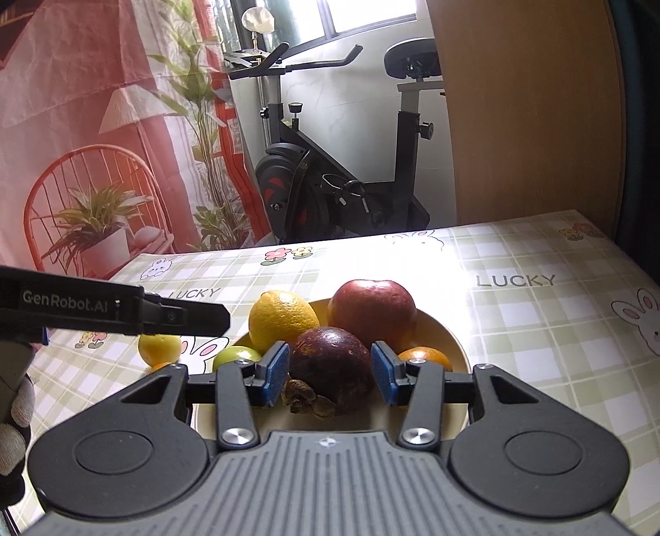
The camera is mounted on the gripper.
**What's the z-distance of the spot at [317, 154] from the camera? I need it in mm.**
roughly 1085 millimetres

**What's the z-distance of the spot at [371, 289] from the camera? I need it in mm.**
roughly 215 millimetres

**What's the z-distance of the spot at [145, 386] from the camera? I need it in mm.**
roughly 71 millimetres

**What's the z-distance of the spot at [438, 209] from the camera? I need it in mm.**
roughly 1211 millimetres

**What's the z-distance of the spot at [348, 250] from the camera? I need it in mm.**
roughly 415 millimetres

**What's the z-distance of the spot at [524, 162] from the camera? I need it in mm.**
roughly 399 millimetres

